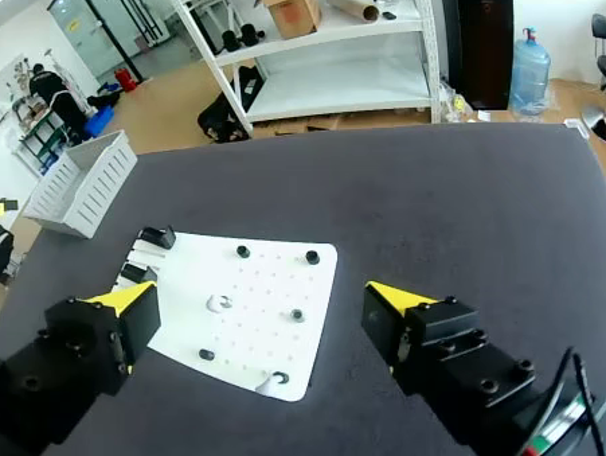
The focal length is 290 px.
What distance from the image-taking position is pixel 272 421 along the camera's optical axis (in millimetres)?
212

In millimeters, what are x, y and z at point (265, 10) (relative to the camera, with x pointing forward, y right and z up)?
(1328, -192, 1297)

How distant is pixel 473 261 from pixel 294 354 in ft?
0.61

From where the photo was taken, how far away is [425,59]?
1.35 metres

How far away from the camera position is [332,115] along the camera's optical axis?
1.55 m

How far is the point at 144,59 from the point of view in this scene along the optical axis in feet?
10.46

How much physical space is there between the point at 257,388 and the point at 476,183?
309mm

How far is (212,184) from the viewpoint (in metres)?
0.41

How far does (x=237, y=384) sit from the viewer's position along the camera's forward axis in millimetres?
236

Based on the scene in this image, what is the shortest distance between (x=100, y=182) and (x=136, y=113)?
305.6cm

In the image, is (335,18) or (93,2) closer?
(335,18)

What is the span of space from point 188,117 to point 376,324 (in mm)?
2504

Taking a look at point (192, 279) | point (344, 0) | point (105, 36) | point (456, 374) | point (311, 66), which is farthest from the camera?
point (105, 36)

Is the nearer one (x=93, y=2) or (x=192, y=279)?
(x=192, y=279)

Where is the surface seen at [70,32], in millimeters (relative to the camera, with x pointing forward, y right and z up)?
(2503, -3608, 2962)

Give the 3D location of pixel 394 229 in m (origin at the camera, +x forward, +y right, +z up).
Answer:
(0.285, 0.095, -0.003)

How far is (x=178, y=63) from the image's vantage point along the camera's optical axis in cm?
322.8

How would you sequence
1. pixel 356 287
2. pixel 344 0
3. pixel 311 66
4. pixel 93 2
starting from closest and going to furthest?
1. pixel 356 287
2. pixel 344 0
3. pixel 311 66
4. pixel 93 2

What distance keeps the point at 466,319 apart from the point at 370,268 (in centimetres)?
20.1

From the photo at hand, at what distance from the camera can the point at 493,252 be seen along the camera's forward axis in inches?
9.29

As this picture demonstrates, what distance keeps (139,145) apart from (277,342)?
8.519ft

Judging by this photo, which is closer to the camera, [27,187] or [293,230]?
[293,230]

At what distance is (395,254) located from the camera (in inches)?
10.65
